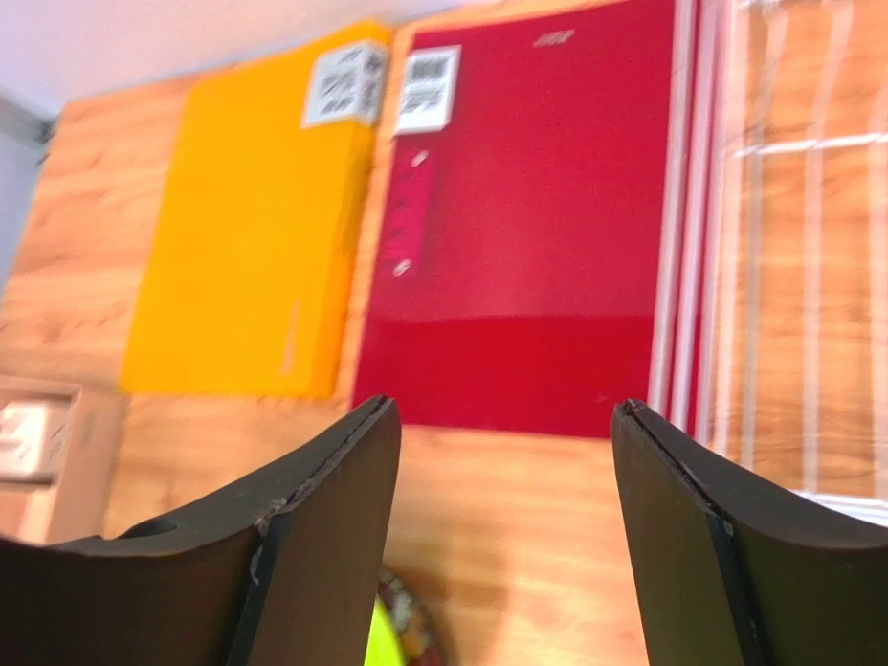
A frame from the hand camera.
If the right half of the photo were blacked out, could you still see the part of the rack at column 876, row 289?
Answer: no
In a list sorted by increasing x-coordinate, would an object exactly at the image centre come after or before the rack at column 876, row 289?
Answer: before
